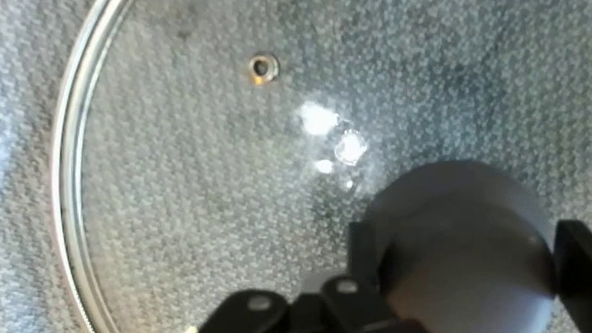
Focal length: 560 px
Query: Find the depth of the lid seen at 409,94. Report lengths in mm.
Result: The estimated depth of the lid seen at 409,94 from the camera is 195 millimetres.
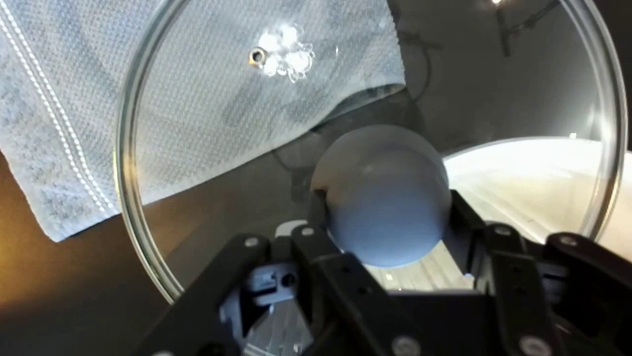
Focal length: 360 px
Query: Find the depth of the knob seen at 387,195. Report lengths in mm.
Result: The estimated depth of the knob seen at 387,195 from the camera is 144 millimetres.
